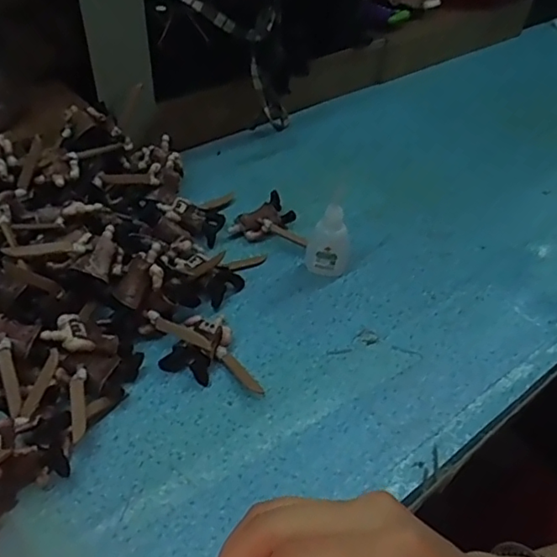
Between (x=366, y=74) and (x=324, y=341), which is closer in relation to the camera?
(x=324, y=341)

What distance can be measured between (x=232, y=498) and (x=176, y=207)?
0.262 metres

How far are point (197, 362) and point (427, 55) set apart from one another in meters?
0.663

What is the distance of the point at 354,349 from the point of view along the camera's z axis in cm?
42.6

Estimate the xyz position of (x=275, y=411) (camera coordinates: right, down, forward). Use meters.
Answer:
(-0.002, 0.092, 0.381)

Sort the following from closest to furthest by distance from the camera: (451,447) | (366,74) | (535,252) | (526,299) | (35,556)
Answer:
(35,556), (451,447), (526,299), (535,252), (366,74)

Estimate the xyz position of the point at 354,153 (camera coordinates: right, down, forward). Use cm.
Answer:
(9.1, -14.9, 66.4)

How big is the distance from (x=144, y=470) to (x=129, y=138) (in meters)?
0.317

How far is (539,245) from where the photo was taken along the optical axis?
0.533m

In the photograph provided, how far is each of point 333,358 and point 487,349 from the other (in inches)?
4.86

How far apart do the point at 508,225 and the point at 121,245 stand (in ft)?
1.216

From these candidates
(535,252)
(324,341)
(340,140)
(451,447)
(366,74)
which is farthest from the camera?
(366,74)

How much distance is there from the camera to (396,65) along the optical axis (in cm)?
79.3

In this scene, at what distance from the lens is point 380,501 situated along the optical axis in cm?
19.9

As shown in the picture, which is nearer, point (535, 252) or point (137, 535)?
point (137, 535)

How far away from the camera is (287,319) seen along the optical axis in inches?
17.53

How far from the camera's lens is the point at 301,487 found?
346mm

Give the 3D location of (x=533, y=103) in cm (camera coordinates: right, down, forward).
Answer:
(40.7, -27.8, 88.7)

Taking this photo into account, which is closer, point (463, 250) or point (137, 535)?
point (137, 535)

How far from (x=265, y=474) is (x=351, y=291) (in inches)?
7.13

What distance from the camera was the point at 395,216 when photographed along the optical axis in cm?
55.3

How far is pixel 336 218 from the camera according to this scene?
0.445 meters

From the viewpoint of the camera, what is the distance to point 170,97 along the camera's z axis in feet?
1.995
